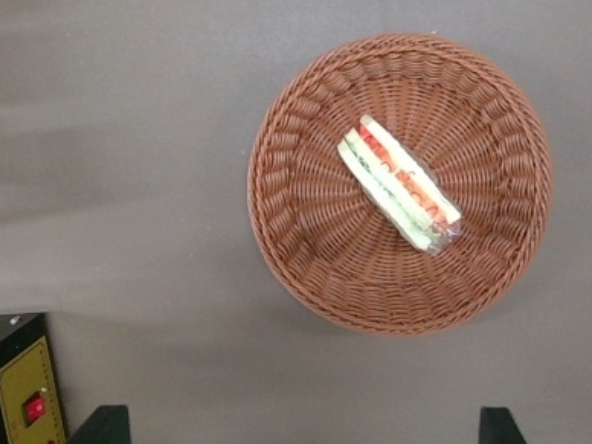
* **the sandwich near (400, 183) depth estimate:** 527 millimeters
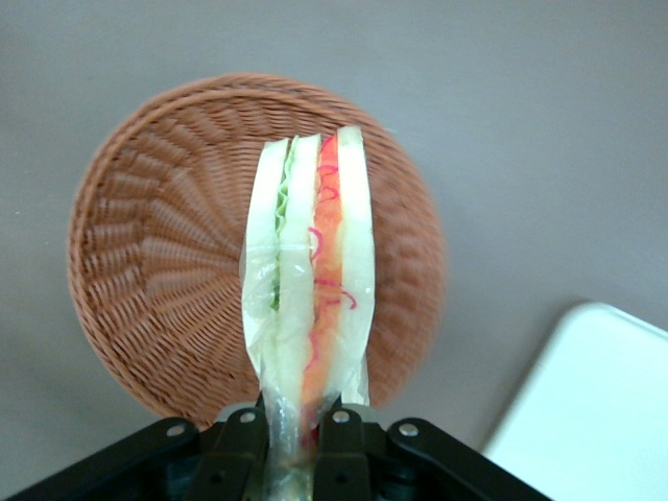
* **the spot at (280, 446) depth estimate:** 119 millimeters
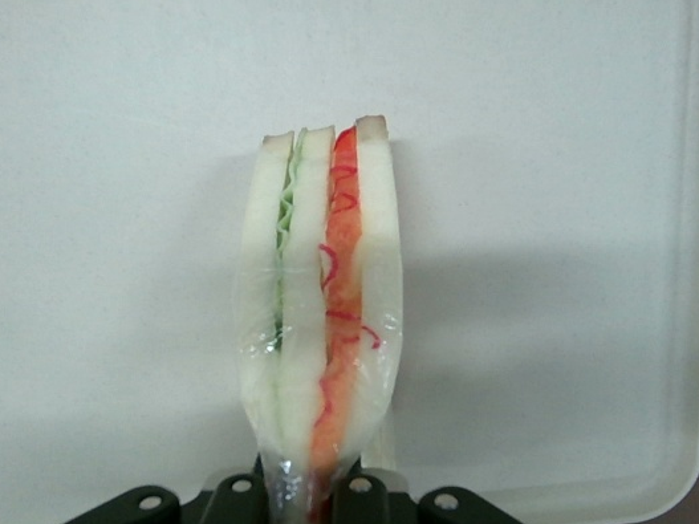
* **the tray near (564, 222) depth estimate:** 229 millimeters
